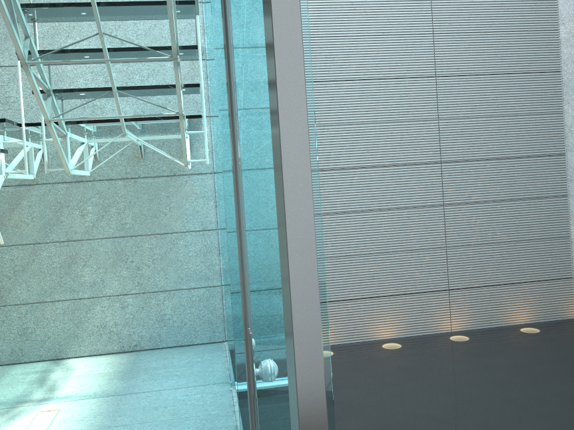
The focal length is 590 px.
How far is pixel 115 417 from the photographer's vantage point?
301cm

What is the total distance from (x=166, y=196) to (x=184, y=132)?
1.23 metres

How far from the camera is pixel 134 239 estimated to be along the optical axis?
4138 mm

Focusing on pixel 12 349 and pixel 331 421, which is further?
pixel 12 349

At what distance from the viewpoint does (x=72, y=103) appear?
13.2ft

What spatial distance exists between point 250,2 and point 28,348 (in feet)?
12.8

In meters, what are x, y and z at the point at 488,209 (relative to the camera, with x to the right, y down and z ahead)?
(1.48, -0.04, 4.32)

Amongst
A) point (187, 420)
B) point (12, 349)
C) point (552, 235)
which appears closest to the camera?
point (187, 420)

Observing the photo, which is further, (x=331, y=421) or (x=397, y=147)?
(x=397, y=147)

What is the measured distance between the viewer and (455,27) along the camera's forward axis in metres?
4.23

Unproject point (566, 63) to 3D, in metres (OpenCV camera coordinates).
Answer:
(2.19, -1.19, 4.56)

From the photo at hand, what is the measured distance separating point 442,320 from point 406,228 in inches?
28.7

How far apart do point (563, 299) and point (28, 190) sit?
394cm

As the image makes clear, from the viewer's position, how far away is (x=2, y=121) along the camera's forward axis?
9.62 feet

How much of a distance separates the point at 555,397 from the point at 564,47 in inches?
112

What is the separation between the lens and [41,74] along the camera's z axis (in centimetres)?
275

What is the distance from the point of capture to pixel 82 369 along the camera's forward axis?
386cm

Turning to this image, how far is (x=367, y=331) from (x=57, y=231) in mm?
2267

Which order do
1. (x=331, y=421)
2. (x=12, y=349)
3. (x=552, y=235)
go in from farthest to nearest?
1. (x=552, y=235)
2. (x=12, y=349)
3. (x=331, y=421)

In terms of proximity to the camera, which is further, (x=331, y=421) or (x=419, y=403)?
(x=419, y=403)

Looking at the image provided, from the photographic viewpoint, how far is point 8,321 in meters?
4.05

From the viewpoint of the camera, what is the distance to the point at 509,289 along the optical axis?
14.4ft

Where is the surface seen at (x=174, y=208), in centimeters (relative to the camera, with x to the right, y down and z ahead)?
(-79, -5, 417)
